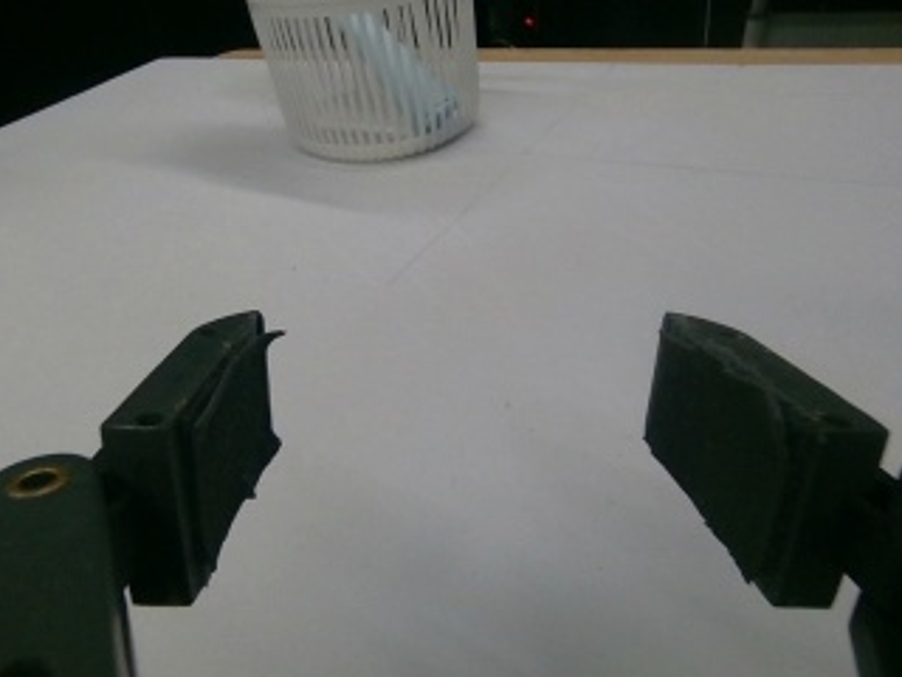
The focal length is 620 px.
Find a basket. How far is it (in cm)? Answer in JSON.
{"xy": [367, 77], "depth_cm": 31.7}
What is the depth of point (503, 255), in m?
0.26
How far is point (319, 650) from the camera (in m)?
0.14
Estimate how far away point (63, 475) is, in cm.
6.8
